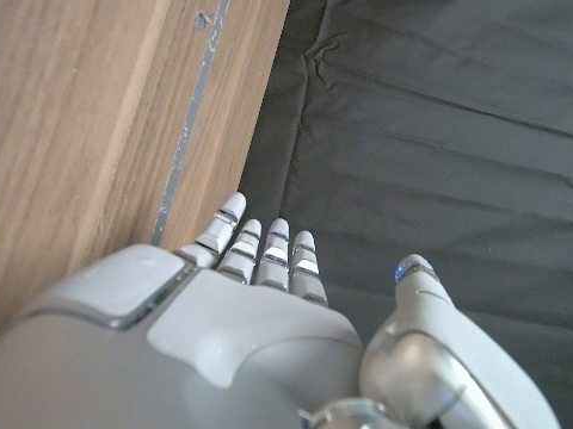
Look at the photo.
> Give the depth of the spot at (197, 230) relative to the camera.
About 334 mm.
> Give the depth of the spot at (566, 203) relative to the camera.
About 530 mm.
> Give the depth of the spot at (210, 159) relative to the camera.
About 319 mm.
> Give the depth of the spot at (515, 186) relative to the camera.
About 529 mm.
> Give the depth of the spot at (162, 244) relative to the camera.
About 250 mm.
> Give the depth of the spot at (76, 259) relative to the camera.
About 148 mm.
